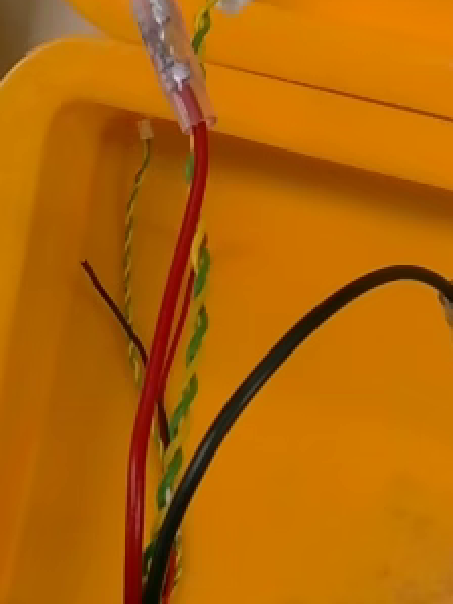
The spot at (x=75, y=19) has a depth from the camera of 10 inches.
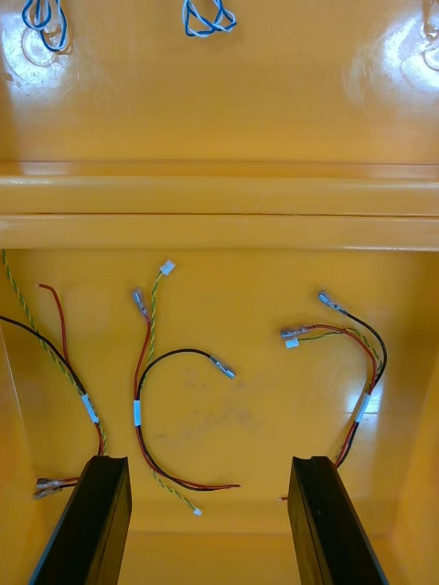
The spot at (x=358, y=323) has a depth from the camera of 9 inches.
